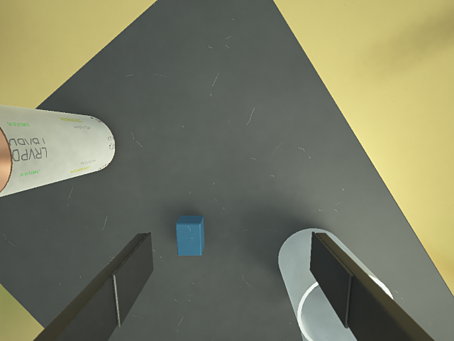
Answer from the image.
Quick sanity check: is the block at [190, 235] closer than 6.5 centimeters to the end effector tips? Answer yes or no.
No.
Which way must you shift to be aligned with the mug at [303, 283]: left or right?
right
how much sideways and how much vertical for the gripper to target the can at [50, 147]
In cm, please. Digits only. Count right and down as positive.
(-13.9, -5.8)
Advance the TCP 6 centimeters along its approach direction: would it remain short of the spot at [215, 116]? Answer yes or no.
Yes.
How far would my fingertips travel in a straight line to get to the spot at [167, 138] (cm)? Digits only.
16.6
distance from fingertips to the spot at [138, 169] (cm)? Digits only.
17.8
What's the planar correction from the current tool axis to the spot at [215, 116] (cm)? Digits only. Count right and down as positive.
(-1.8, -8.9)
